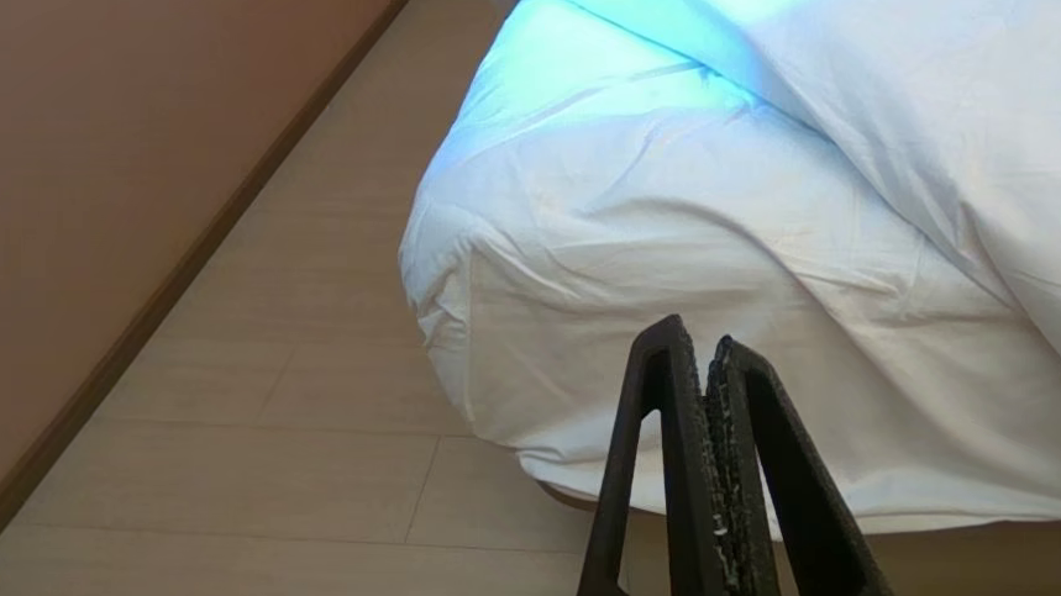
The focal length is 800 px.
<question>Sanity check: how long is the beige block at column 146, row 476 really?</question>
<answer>52.8cm</answer>
